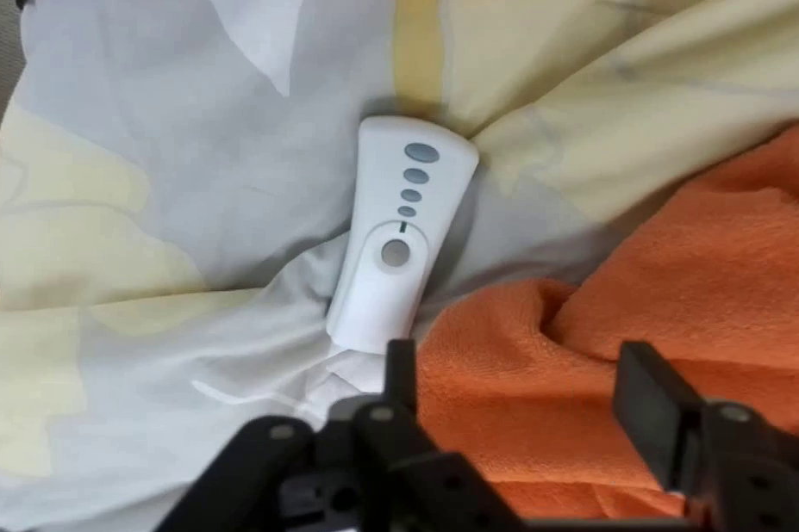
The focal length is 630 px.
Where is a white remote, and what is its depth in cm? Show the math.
Position in the image: (402, 235)
Edges: (382, 353), (423, 121)
Span in pixels = √((423 - 382)² + (353 - 121)²) = 236 px
Physical span ≈ 12.9 cm
Depth = focal length · physical span / span in pixels = 630 · 12.9 / 236 = 34.4 cm
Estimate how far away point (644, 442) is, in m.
0.15
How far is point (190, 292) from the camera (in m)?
0.37
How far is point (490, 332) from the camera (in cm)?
29.5
